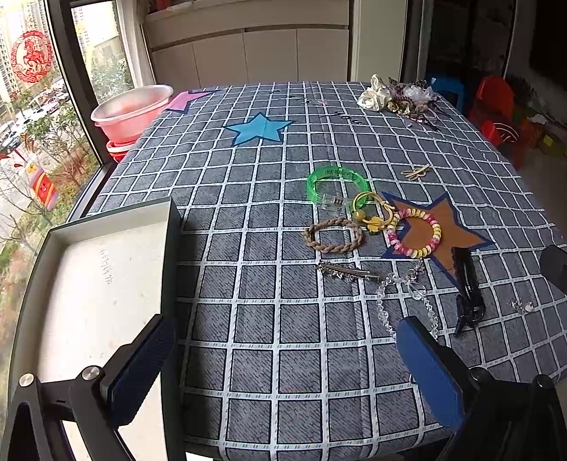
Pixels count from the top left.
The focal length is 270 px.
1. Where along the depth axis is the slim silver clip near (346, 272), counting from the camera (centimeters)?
24.3 cm
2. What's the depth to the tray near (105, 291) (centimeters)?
23.6 cm
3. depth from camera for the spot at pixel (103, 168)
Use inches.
44.4 in
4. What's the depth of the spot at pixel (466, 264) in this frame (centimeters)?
23.9 cm
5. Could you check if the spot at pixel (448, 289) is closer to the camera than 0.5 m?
yes
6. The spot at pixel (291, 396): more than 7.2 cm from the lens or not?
yes
